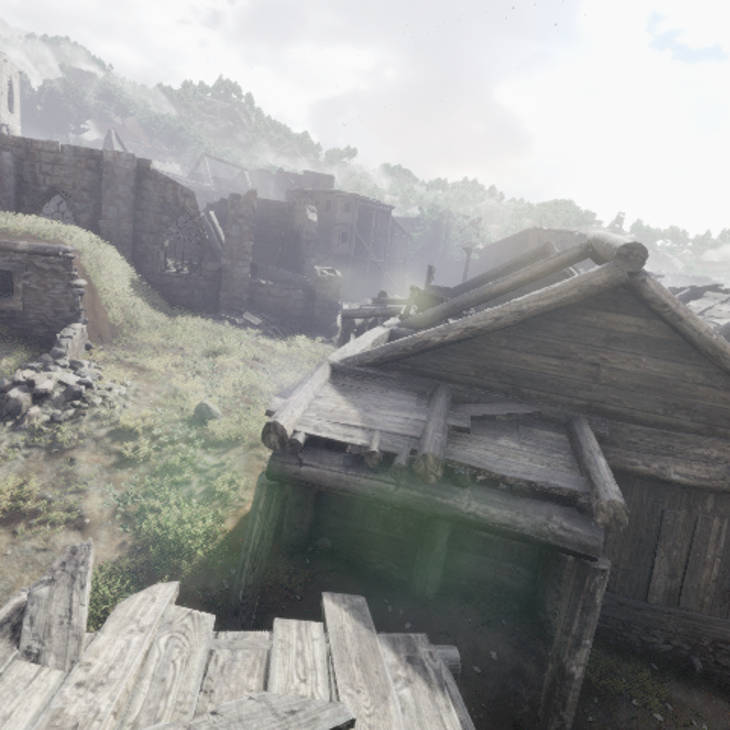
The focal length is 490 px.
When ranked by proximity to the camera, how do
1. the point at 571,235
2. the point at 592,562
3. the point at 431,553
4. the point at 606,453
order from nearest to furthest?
the point at 592,562, the point at 606,453, the point at 431,553, the point at 571,235

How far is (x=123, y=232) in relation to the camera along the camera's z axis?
21690mm

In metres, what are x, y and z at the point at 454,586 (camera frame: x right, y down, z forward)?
(1.62, 3.97, 9.01)

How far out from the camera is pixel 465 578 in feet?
29.4

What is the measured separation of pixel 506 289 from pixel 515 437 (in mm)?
5748

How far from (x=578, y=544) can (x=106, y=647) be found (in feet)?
17.2

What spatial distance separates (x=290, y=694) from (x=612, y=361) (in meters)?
6.58

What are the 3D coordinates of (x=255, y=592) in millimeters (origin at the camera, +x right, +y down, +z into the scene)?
(-1646, 3409, 7519)

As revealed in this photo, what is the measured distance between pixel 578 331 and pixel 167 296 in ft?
67.0

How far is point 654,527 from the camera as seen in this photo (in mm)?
8138

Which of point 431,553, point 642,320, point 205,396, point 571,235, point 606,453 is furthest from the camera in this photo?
point 571,235

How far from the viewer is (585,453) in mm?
7093

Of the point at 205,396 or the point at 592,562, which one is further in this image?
the point at 205,396

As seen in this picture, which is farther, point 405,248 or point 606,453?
point 405,248

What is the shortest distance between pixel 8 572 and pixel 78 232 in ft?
39.7

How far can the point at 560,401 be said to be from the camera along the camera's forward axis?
8.25 m

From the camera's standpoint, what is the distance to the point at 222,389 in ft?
48.7

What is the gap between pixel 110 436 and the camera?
37.5 feet

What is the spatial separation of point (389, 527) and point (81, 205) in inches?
806

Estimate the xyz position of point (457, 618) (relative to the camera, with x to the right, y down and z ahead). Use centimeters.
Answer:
(159, 433, 861)

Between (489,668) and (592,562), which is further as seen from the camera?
(489,668)

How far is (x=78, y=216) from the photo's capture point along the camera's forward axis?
2132 centimetres

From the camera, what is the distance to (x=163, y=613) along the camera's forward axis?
471 centimetres
